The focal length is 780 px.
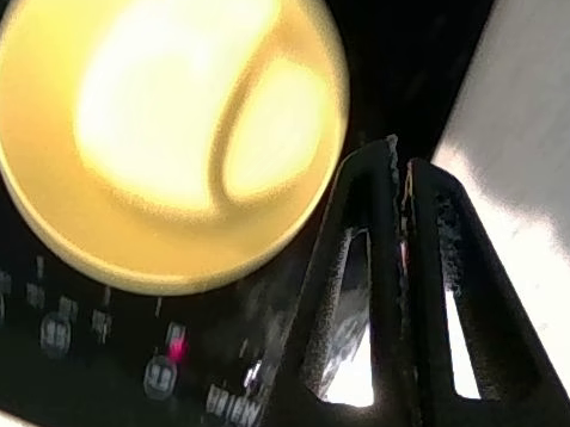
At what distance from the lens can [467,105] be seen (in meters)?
0.290

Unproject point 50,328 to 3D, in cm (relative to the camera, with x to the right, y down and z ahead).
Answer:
(-9.4, 4.7, 31.8)

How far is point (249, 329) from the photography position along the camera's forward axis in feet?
1.013

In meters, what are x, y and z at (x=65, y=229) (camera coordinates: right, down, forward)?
(-0.072, 0.005, 0.258)

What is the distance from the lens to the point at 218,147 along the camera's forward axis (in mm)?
291

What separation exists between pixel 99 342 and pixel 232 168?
0.092 meters

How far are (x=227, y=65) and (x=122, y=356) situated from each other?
0.124 m

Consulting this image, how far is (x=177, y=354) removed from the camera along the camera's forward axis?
313mm

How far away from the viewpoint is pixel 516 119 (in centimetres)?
28.8

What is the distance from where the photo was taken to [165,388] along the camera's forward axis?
1.035 feet

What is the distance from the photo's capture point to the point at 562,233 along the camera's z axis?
0.291m

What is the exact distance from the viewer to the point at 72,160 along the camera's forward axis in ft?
0.910

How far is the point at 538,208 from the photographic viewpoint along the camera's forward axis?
291mm

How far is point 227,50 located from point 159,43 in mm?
25

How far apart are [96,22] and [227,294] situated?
113mm

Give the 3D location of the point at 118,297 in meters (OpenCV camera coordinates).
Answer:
(-0.066, 0.034, 0.313)
